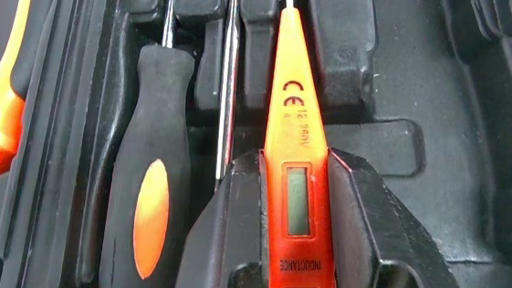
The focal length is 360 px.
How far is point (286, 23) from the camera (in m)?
0.113
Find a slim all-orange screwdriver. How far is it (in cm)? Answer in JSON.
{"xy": [295, 160], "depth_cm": 9.2}
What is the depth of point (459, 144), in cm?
11.6
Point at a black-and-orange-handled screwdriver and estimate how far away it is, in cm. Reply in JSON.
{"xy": [147, 223], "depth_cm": 9.7}
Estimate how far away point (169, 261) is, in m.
0.097
